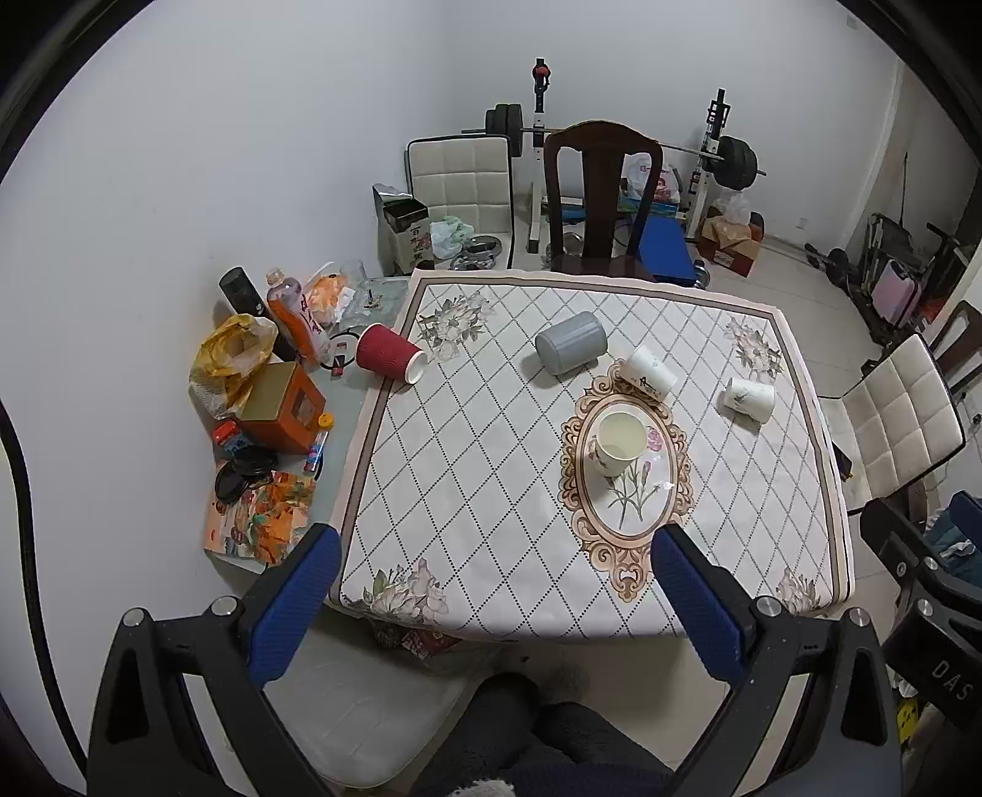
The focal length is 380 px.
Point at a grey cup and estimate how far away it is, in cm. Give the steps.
Position in the image: (568, 344)
Edges: (539, 357), (603, 329)
Apparent span = √((603 - 539)² + (357 - 329)²) = 70 px
Actual span ≈ 11.9 cm
Distance from the camera = focal length × actual span / apparent span = 380 × 11.9 / 70 = 64.6 cm
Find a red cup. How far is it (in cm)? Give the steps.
Position in the image: (383, 352)
Edges: (381, 374), (400, 336)
Apparent span = √((400 - 381)² + (374 - 336)²) = 42 px
Actual span ≈ 7.3 cm
Distance from the camera = focal length × actual span / apparent span = 380 × 7.3 / 42 = 66.0 cm
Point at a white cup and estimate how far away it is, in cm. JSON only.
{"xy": [642, 369], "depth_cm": 57.9}
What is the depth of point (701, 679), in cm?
85.8
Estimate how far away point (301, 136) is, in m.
0.604
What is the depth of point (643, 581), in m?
0.463
